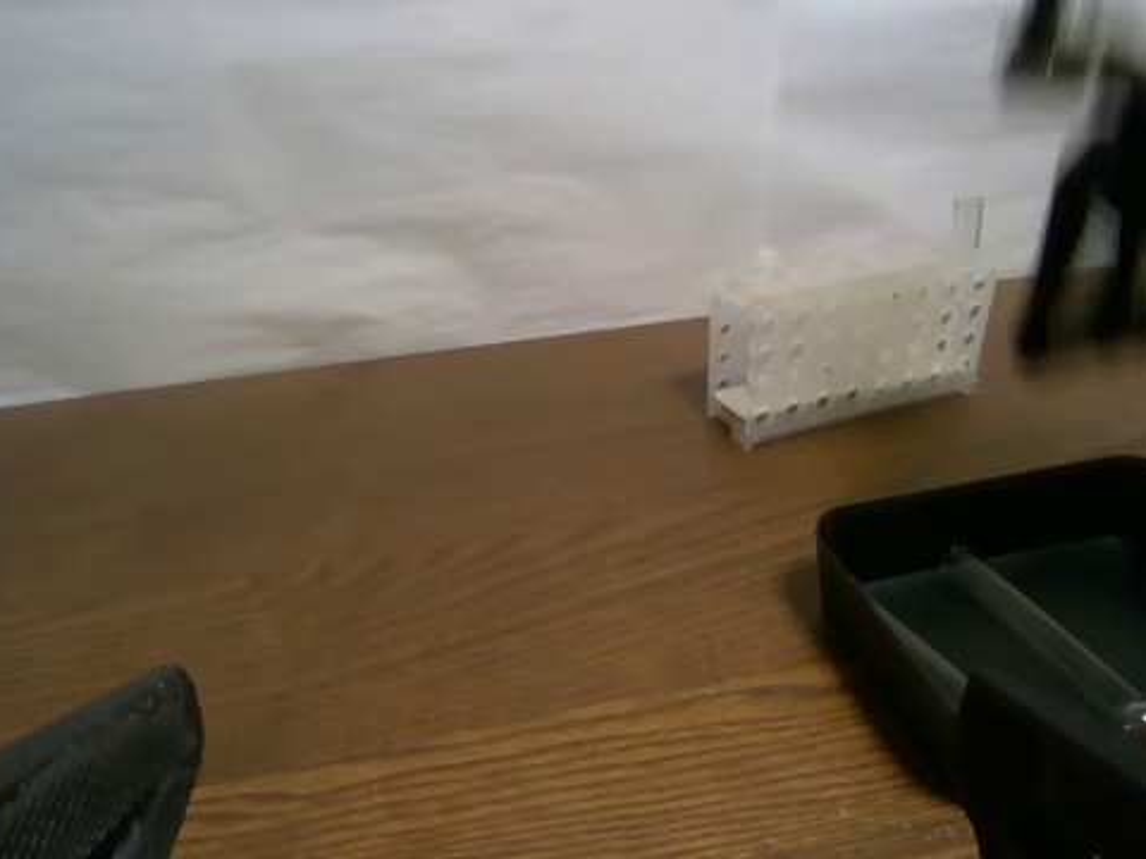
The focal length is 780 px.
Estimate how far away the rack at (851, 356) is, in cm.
49.2
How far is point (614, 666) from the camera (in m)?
0.335
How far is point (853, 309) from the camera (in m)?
0.468
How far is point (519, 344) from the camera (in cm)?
63.9
